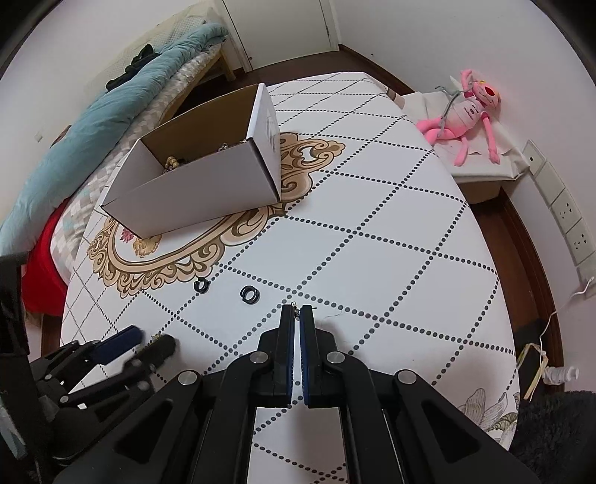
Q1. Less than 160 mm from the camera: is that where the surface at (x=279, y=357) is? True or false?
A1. True.

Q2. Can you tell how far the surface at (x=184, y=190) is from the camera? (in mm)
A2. 170

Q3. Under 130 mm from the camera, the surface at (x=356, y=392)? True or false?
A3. True.

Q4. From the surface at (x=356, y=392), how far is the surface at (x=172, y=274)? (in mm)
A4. 190

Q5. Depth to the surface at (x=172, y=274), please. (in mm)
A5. 192

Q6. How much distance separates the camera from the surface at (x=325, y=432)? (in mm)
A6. 111

